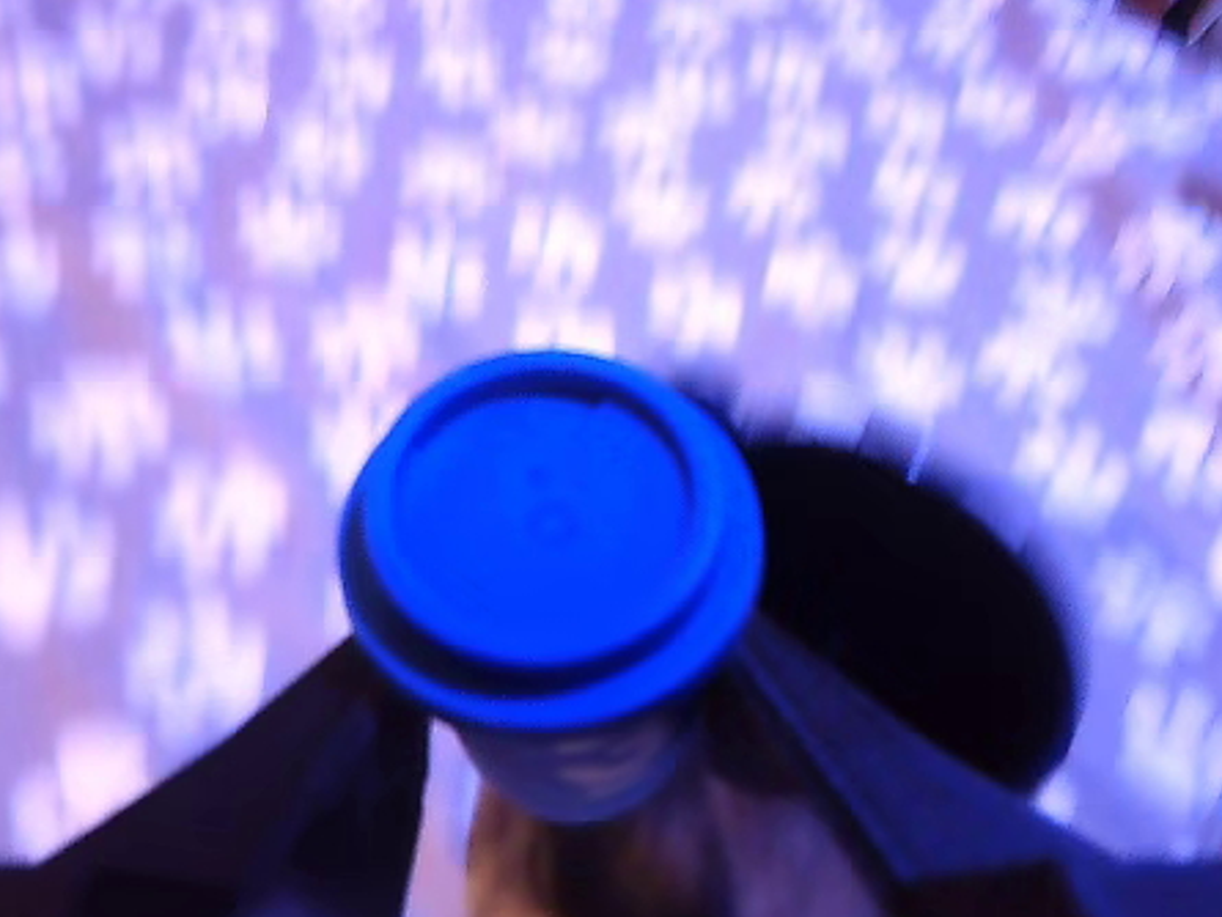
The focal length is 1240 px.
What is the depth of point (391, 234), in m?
0.396
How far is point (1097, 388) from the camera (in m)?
0.395
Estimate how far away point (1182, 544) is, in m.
0.356
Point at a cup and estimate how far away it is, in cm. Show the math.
Location: (550, 528)
Edges: (408, 409), (695, 697)
Span in pixels = √((695 − 408)² + (697 − 409)²) = 407 px
True span ≈ 3.3 cm
Distance from the camera = focal length × true span / span in pixels = 1240 × 3.3 / 407 = 10.1 cm
